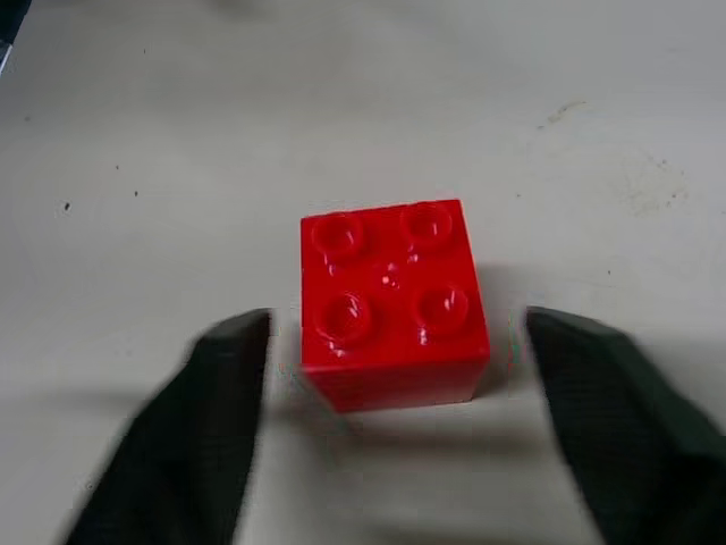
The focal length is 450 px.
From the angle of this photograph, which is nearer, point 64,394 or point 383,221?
point 383,221

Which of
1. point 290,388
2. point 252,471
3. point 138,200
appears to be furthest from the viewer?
point 138,200

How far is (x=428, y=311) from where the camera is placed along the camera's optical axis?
78 mm

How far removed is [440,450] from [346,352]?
0.04 metres

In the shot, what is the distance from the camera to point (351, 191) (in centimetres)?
13.0

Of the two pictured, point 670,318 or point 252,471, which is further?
point 670,318

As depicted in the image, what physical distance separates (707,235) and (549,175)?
42mm

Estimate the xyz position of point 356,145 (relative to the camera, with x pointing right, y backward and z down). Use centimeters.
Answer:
(0.0, -13.7, -3.9)

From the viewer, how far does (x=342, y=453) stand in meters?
0.10

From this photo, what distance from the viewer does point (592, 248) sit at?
11.6 centimetres

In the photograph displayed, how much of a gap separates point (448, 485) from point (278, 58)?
0.14 meters

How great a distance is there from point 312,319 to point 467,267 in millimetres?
29

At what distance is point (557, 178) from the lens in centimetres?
12.7

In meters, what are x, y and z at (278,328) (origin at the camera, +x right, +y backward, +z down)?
(-0.019, -0.110, 0.014)

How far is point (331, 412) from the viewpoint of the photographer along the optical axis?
0.10 m

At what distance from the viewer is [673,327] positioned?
0.342 feet

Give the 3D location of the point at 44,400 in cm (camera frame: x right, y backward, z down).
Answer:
(-7.7, -11.0, 3.2)

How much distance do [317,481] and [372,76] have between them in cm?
12.4

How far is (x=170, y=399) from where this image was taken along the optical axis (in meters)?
0.07

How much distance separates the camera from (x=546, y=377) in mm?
88

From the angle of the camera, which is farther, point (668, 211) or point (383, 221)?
point (668, 211)

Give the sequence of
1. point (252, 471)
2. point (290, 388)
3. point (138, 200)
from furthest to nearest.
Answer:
point (138, 200)
point (290, 388)
point (252, 471)

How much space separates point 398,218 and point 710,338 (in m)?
0.08
